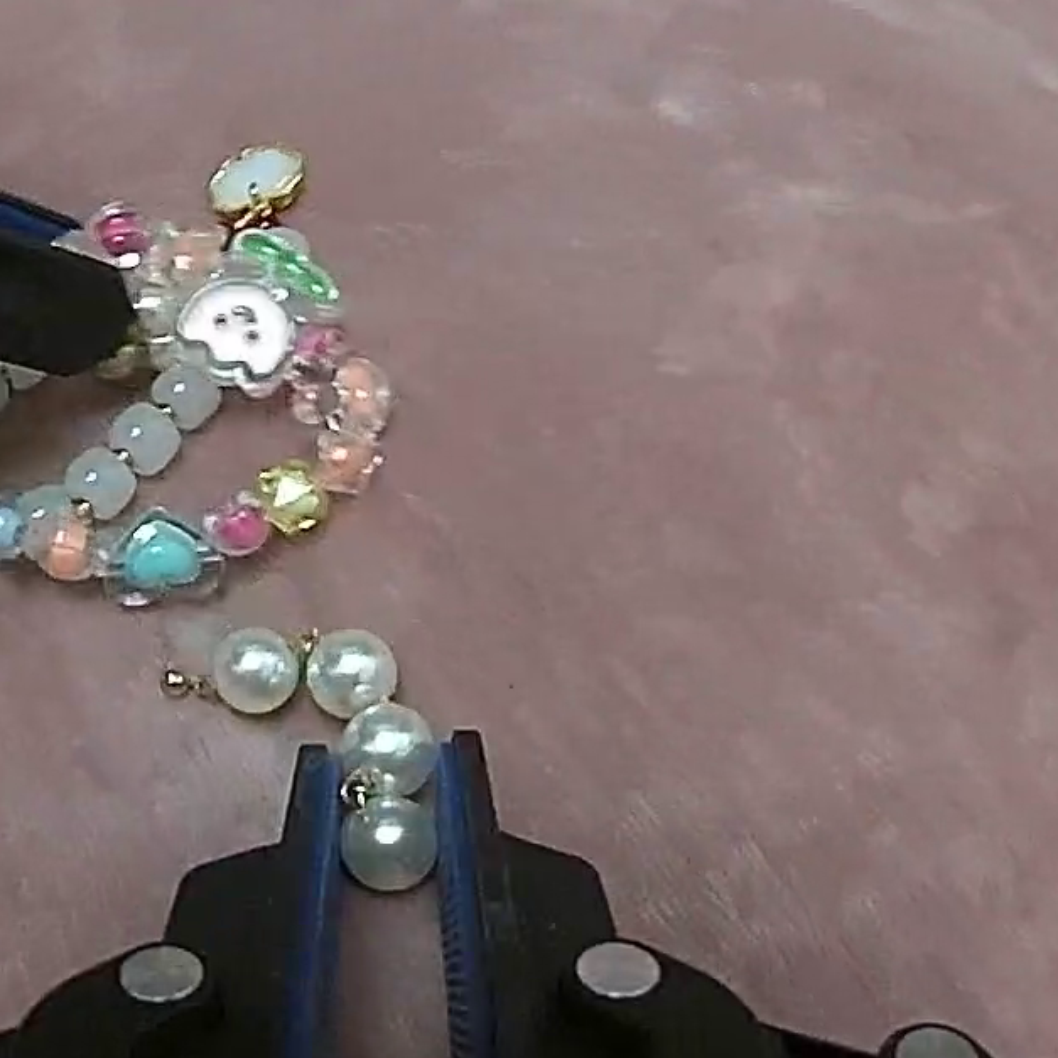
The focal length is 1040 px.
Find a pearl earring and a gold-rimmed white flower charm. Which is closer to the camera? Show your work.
Pearl earring: at (378, 717), depth ≈ 12.2 cm
Gold-rimmed white flower charm: at (253, 174), depth ≈ 17.8 cm
Depths: 12.2 < 17.8
Closer to the camera: pearl earring
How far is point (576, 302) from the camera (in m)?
0.16
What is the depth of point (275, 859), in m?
0.10
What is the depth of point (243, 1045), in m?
0.07
